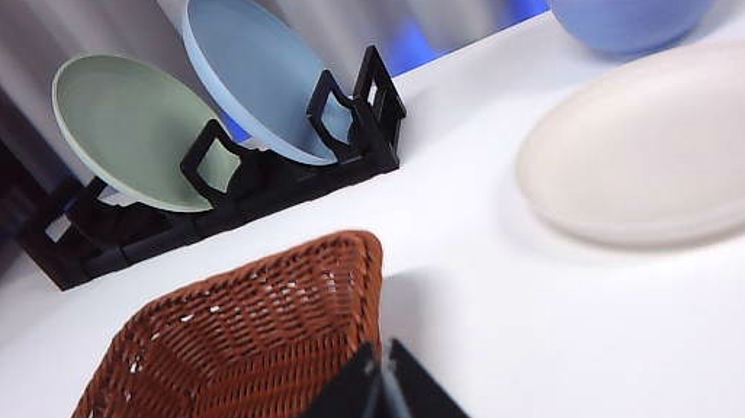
[request] Horizontal and vertical move so the jaws point at the basket at <233, 366> in cm? Leave out the unit. Use signs: + is right and down.
[reply] -10, 17
[request] What is the projected distance from the fingertips to the white plate at <690, 140> along the approach direction in cm? Leave out the unit.
[reply] 31
[request] Relative to where the hand is now, is the white plate at <690, 140> left or right?
[reply] right
[request] What's the remaining forward stroke to the basket at <233, 366> in cm? Leave out the unit.
[reply] 27
